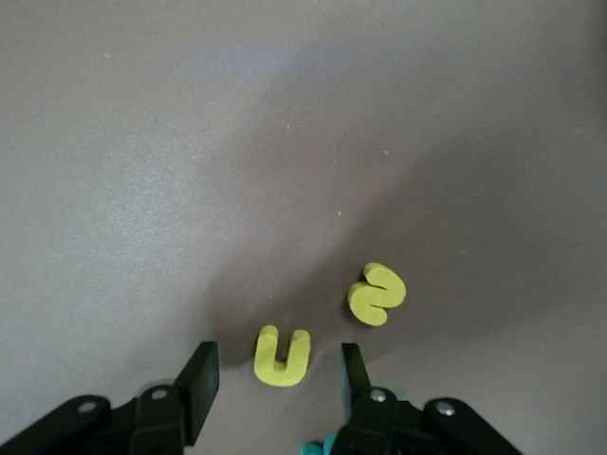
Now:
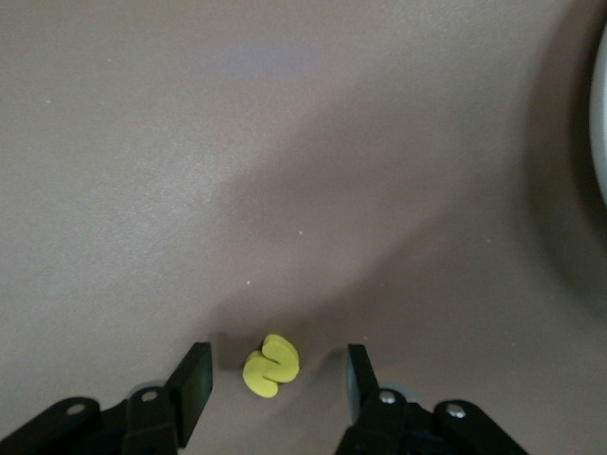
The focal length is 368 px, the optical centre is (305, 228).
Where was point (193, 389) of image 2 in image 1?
on the gripper
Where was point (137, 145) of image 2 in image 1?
[205, 88]
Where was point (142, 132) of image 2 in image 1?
[207, 73]
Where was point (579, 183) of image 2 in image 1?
out of view
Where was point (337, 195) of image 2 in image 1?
[418, 107]
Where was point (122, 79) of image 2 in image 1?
[178, 19]
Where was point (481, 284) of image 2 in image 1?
[575, 176]
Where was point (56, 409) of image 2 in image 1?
on the gripper
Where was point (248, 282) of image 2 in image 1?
[339, 213]
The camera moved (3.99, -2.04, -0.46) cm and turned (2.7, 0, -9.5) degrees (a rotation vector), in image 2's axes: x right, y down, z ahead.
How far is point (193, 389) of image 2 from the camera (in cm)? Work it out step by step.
Match in image 1: it moves with the camera, so can't triangulate
Depth by eye ≈ 13.2 cm
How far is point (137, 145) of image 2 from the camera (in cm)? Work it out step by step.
Match in image 1: (205, 88)
Lens distortion: small
Corrected for the turn = (205, 88) rotated by (-2.7, 0, 9.5) degrees = (229, 93)
Disparity in x = 229 − 137 = 92 px
Pixels from centre = 229 − 305 = -76 px
Depth = (focal length × move right − pixels from centre × move ahead) / disparity = (368 × 3.99 − (-76) × (-0.46)) / 92 = (1468.32 − 34.96) / 92 = 1433.36 / 92 = 15.6 cm
